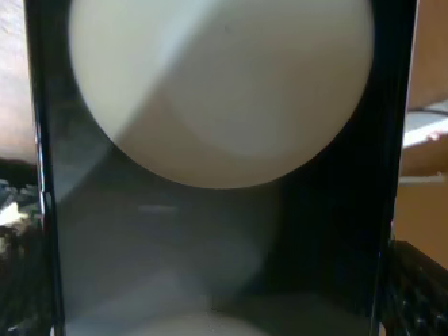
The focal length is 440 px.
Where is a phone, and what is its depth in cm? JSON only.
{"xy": [247, 262], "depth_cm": 8.8}
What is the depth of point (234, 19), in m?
0.080
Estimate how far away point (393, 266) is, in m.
0.086
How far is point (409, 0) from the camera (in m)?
0.078
